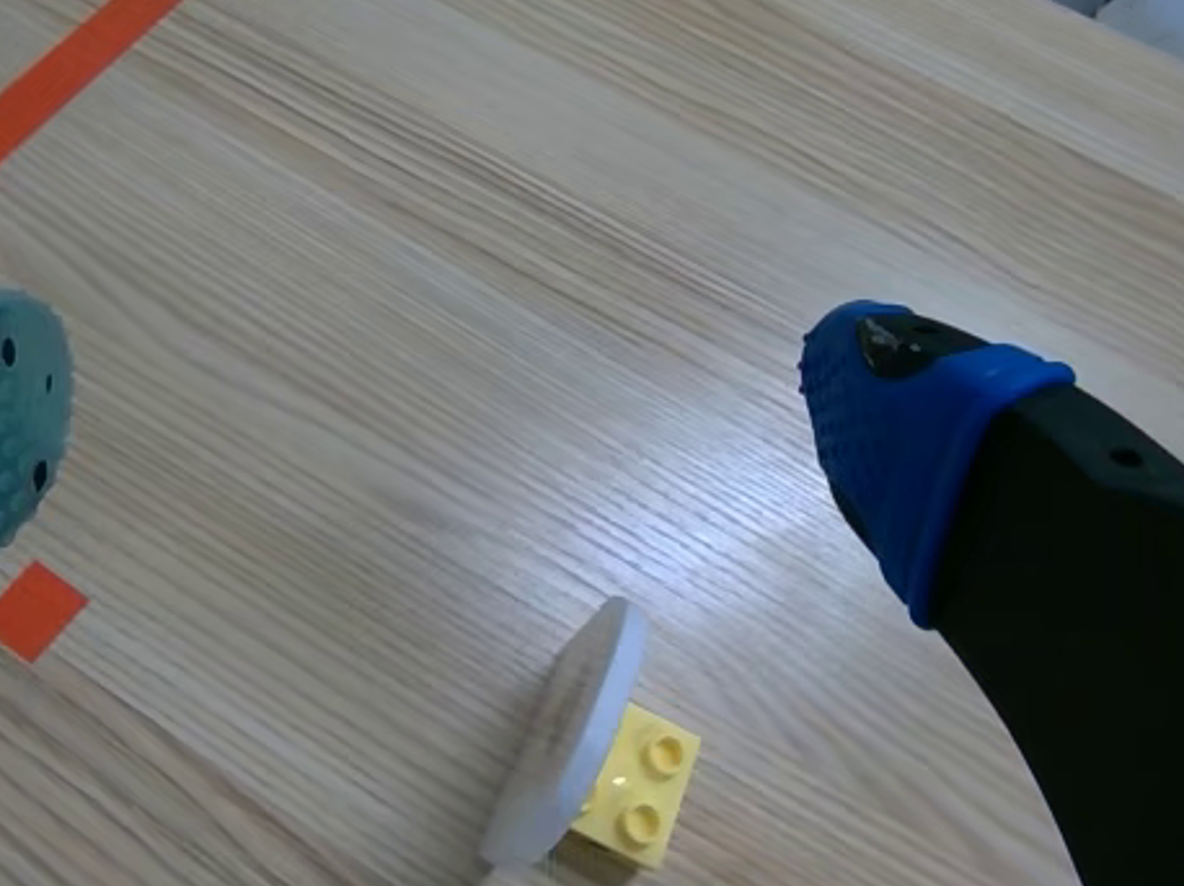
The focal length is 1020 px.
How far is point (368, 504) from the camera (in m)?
0.284
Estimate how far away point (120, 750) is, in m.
0.247
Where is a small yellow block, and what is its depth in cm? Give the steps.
Position in the image: (632, 807)
Opposite edges: (613, 849), (672, 723)
Span in pixels = √((672 − 613)² + (849 − 723)²) = 139 px
True span ≈ 3.1 cm
Depth = focal length × true span ÷ span in pixels = 1020 × 3.1 ÷ 139 = 22.7 cm
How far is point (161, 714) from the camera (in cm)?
25.2
